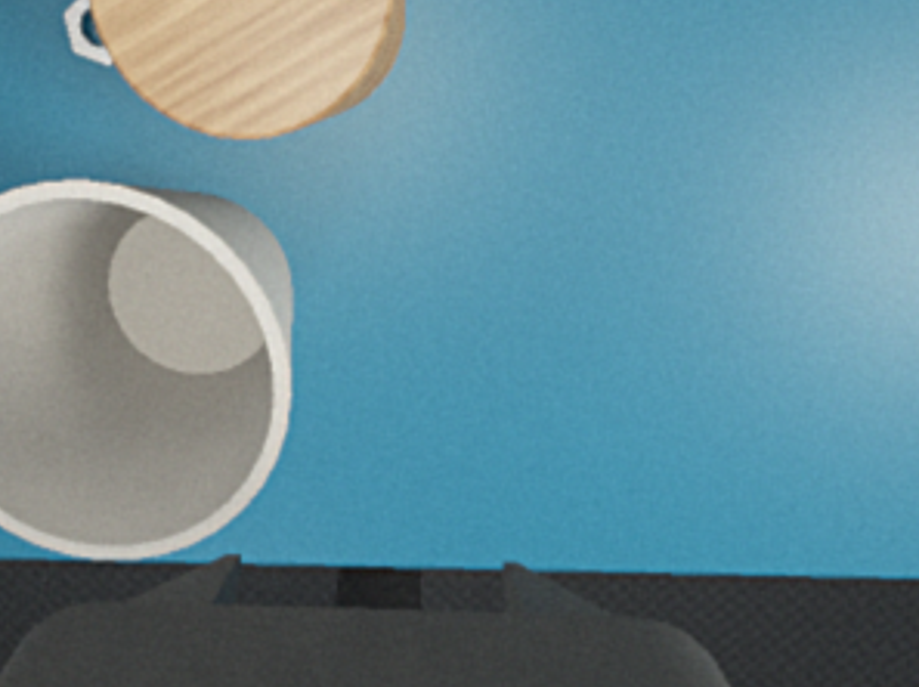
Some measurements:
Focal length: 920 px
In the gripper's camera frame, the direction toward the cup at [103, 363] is up.
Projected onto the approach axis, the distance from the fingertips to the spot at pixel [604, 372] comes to 9 cm.
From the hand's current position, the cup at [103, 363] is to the left.
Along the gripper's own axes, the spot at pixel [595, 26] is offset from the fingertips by 5 cm to the right, 10 cm up and 9 cm forward.
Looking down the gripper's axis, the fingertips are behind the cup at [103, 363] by 8 cm.
